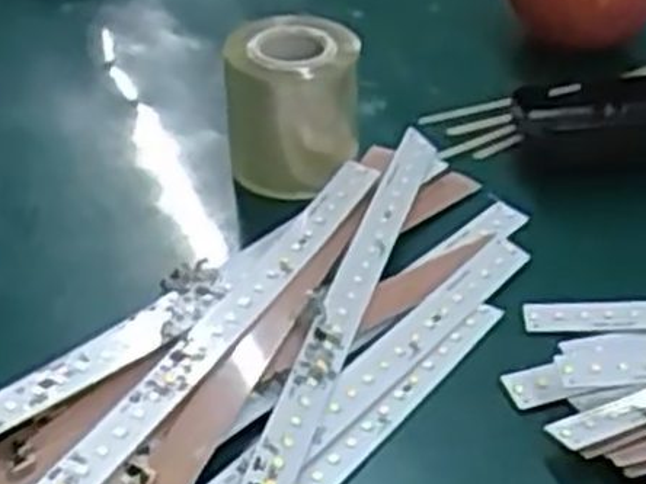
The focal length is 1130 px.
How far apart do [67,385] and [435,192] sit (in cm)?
19.9

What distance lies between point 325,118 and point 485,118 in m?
0.086

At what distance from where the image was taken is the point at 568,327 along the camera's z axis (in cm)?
44.9

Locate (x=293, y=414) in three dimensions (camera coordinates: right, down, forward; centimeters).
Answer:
(-1.0, 6.1, 39.5)

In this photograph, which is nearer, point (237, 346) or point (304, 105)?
point (237, 346)

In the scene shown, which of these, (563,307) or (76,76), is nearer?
(563,307)

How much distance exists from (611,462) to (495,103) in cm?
23.6

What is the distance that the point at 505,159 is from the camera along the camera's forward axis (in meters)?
0.545

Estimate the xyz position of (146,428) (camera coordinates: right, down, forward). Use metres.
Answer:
(-0.060, 0.064, 0.388)

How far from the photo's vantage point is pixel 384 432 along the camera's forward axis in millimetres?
408

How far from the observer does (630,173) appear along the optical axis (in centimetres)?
53.5

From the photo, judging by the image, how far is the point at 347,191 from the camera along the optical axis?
497mm

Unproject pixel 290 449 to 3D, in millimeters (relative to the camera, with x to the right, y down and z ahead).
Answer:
(-11, 71, 384)

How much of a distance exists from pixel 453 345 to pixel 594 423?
0.073 meters

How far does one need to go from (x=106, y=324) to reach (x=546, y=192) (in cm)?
21.3

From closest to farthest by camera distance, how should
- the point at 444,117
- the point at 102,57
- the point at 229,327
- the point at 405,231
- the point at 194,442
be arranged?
the point at 194,442, the point at 229,327, the point at 405,231, the point at 444,117, the point at 102,57

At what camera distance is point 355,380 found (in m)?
0.419

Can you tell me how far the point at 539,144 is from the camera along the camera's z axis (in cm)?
55.3

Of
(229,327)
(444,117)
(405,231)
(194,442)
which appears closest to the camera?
(194,442)

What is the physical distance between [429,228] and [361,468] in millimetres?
139

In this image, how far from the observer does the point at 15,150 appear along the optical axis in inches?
21.62

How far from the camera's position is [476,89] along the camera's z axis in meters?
0.592

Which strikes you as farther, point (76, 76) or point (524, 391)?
point (76, 76)
